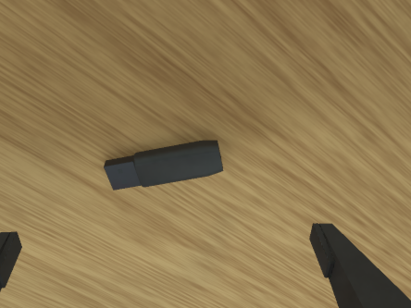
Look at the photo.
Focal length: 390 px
depth from camera for the plug @ (165,165)
Measure in millimeters. Answer in JSON.
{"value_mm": 146}
At what distance from the camera does pixel (312,178) appear in millimeters? Answer in JSON.
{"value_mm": 163}
what is the distance from camera to pixel (388,151) minus the distance to pixel (2,20)
Measure in millimeters. Answer in JSON.
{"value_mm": 35}
